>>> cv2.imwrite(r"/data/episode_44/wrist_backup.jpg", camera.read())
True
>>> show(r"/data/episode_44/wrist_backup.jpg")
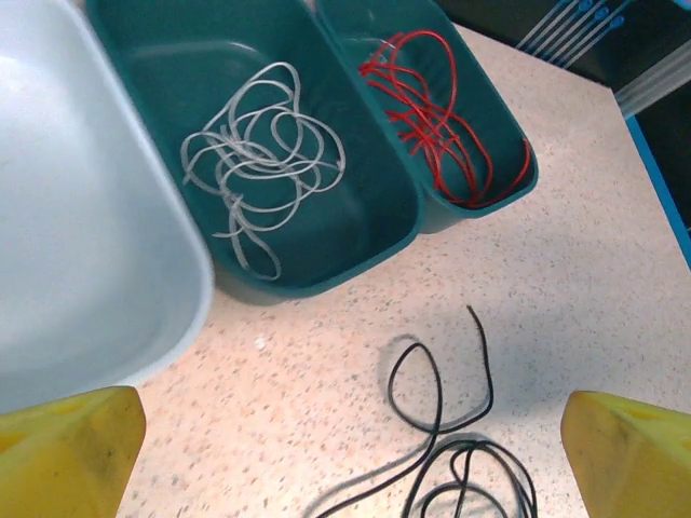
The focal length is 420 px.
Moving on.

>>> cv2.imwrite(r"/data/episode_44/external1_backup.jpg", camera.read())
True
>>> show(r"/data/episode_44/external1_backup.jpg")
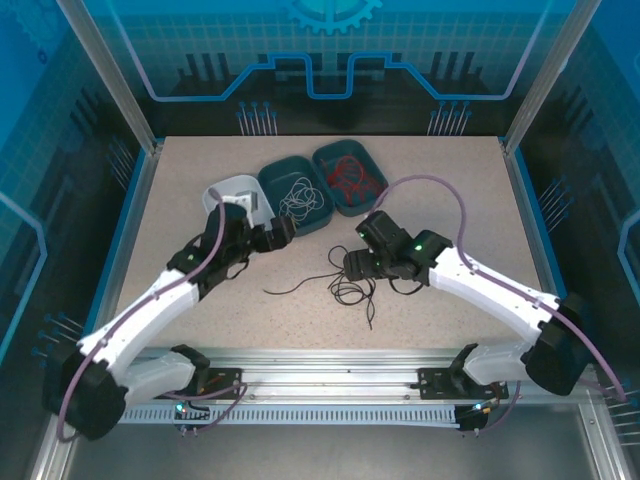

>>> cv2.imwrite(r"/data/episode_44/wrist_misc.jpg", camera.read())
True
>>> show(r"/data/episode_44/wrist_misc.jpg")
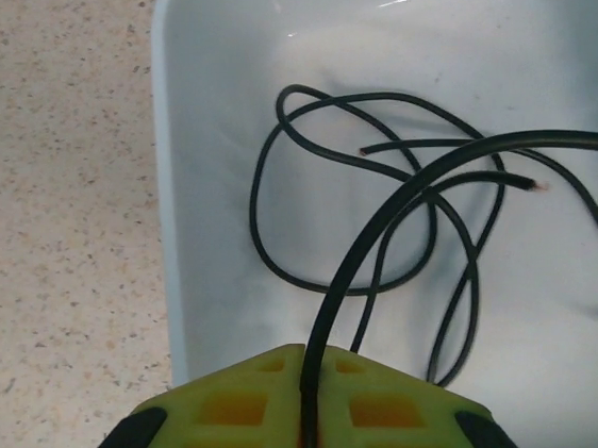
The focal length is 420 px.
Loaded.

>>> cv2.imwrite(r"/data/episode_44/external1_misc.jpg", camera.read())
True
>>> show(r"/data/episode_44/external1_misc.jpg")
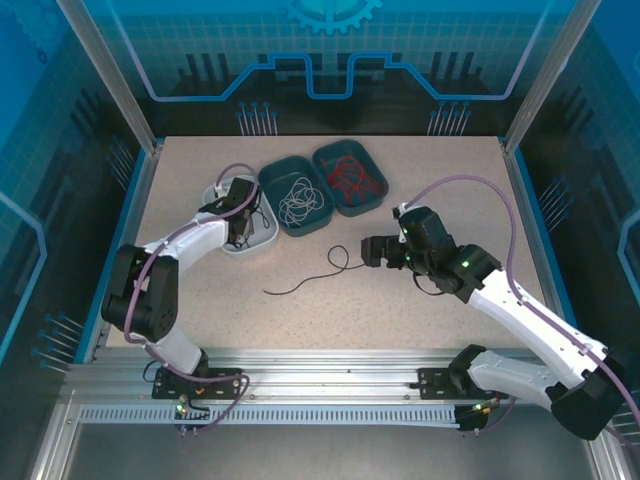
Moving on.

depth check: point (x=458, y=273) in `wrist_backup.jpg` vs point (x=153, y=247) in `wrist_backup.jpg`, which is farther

point (x=458, y=273) in `wrist_backup.jpg`

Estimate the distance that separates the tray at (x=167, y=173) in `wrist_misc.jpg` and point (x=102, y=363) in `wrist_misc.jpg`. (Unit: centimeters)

roughly 12 centimetres

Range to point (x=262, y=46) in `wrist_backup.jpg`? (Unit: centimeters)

roughly 36 centimetres

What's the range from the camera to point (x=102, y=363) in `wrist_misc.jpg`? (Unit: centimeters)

roughly 19 centimetres

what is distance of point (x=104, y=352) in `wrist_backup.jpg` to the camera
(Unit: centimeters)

roughly 23 centimetres

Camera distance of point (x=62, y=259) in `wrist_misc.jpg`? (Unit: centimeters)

roughly 21 centimetres

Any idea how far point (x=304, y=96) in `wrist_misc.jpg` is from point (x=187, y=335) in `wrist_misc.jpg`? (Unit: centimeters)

roughly 12 centimetres

